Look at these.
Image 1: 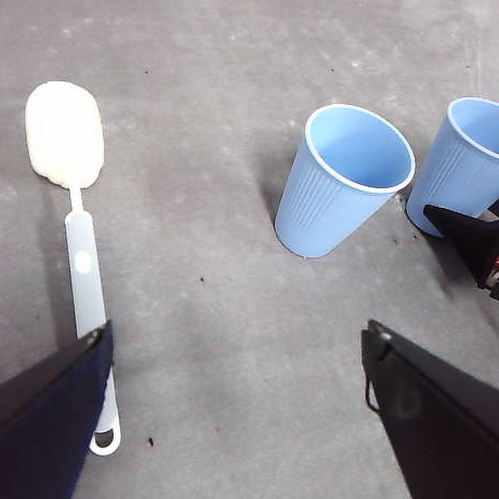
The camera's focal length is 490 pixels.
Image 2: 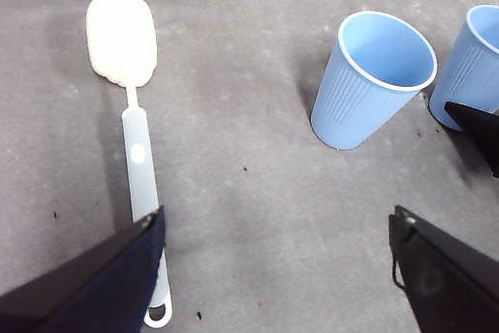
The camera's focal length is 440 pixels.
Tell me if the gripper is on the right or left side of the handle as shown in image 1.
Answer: right
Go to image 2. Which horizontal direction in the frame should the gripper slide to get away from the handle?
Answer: right
